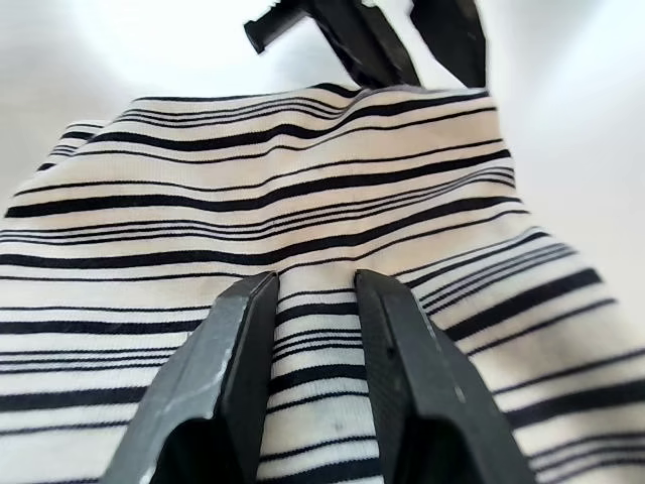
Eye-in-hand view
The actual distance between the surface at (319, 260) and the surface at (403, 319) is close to 0.04 meters.
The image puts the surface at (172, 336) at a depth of 0.09 meters.
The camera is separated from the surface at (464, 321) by 0.09 meters.
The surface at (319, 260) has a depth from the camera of 0.10 meters.
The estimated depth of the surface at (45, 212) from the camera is 0.10 meters.
